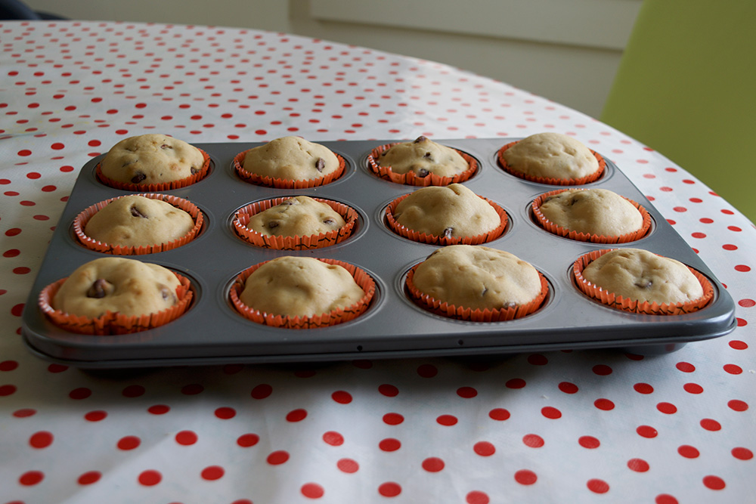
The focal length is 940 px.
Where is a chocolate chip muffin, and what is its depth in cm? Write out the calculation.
Pixel: (151, 160)
Edge pixels: (100, 162), (204, 158)
Size in pixels = √((204 - 100)² + (162 - 158)²) = 104 px
Physical size ≈ 6.6 cm
Distance = focal length × physical size / size in pixels = 940 × 6.6 / 104 = 59.7 cm
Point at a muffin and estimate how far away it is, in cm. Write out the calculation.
Pixel: (116, 296)
Edge pixels: (39, 302), (190, 292)
Size in pixels = √((190 - 39)² + (302 - 292)²) = 151 px
Physical size ≈ 7.4 cm
Distance = focal length × physical size / size in pixels = 940 × 7.4 / 151 = 46.1 cm
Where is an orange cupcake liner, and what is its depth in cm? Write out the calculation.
Pixel: (113, 318)
Edge pixels: (48, 316), (187, 307)
Size in pixels = √((187 - 48)² + (316 - 307)²) = 139 px
Physical size ≈ 6.6 cm
Distance = focal length × physical size / size in pixels = 940 × 6.6 / 139 = 44.6 cm
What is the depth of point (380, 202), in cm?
58.7
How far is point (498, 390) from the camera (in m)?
0.456
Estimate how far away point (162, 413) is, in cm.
42.9
